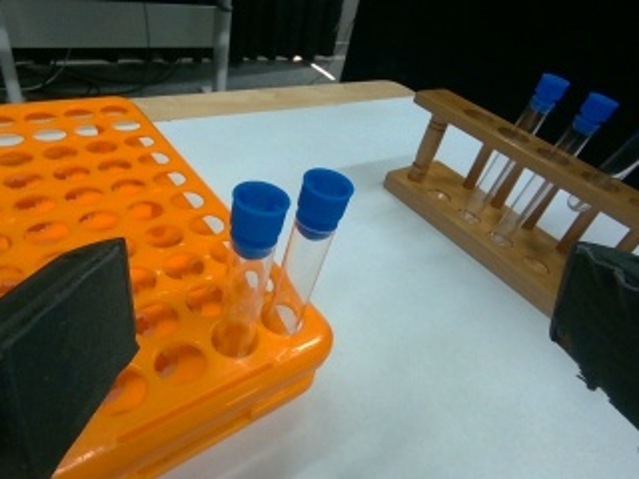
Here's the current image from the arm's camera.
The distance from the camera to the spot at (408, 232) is 13 in.
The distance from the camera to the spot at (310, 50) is 97 in.
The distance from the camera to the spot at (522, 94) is 42 in.
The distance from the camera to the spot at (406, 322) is 10 in.
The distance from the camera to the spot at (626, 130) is 35 in.
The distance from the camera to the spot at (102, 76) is 72 in.
